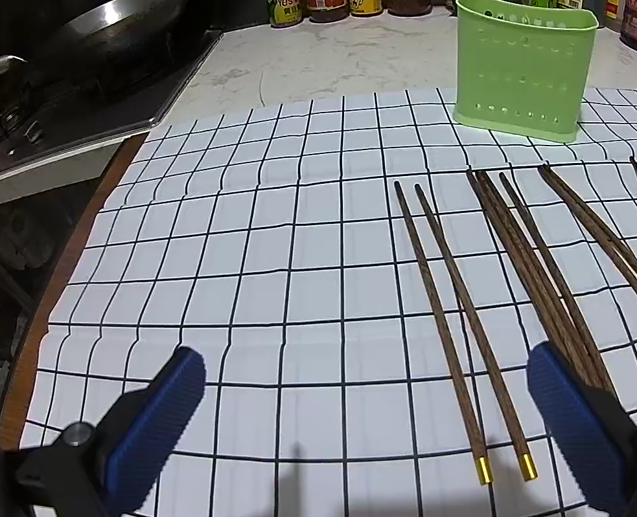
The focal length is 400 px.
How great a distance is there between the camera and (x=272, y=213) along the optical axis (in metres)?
0.345

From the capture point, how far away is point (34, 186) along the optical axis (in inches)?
23.02

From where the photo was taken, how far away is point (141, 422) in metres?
0.078

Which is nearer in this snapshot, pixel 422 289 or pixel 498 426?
pixel 498 426

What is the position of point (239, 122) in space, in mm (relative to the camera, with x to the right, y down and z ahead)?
(-101, -168, 472)

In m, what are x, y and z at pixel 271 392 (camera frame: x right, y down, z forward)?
(-0.031, 0.084, 0.240)

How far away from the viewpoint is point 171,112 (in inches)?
21.58

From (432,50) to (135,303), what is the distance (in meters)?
0.543

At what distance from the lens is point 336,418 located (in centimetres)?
22.3

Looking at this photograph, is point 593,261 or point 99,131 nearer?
point 593,261

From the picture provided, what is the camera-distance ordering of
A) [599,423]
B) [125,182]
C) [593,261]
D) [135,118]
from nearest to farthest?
[599,423]
[593,261]
[125,182]
[135,118]

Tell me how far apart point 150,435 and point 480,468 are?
0.182m

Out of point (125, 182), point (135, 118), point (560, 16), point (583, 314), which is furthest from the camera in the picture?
point (135, 118)

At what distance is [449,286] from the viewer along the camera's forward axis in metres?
0.268

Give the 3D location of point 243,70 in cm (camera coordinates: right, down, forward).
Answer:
(-12.9, -30.6, 59.9)

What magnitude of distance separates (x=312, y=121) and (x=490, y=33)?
0.722 ft

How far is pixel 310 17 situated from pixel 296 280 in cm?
66.3

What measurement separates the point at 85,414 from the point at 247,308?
0.154 metres

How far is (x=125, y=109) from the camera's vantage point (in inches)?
22.41

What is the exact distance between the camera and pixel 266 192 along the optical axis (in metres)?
0.365

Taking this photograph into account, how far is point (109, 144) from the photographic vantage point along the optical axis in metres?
0.524

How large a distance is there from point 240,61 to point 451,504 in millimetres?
693

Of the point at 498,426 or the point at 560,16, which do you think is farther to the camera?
the point at 560,16
